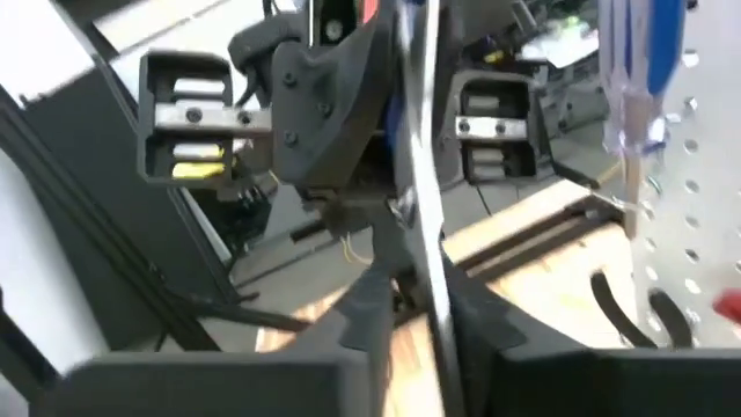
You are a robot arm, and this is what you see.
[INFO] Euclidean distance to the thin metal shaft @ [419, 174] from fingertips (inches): 1.2
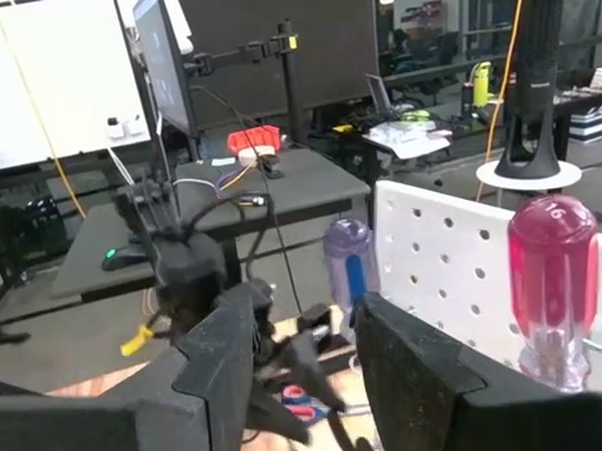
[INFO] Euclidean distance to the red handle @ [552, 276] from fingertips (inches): 3.1
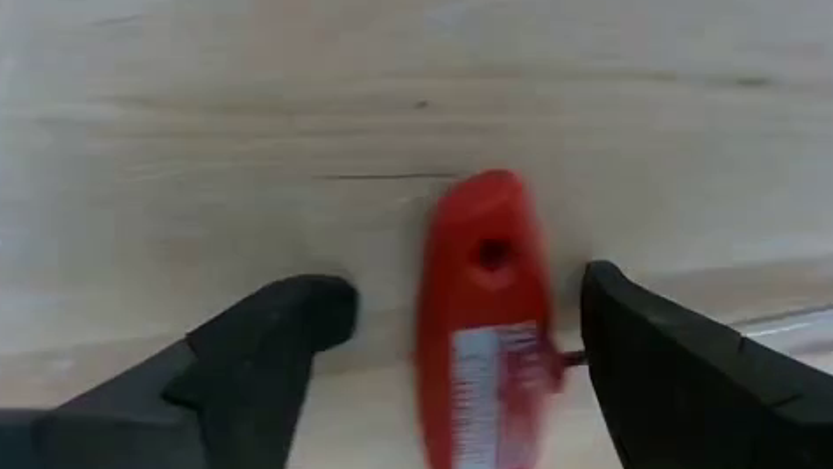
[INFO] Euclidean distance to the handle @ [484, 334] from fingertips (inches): 0.5
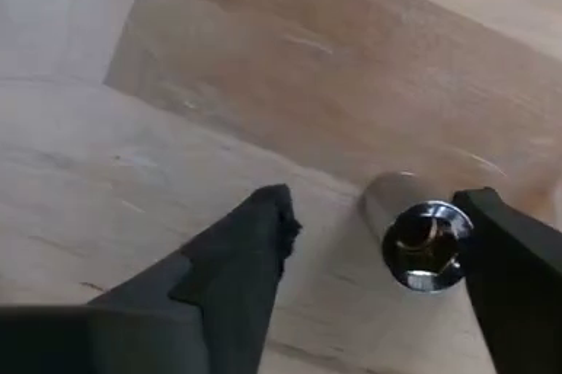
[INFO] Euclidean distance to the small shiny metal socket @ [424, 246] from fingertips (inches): 1.0
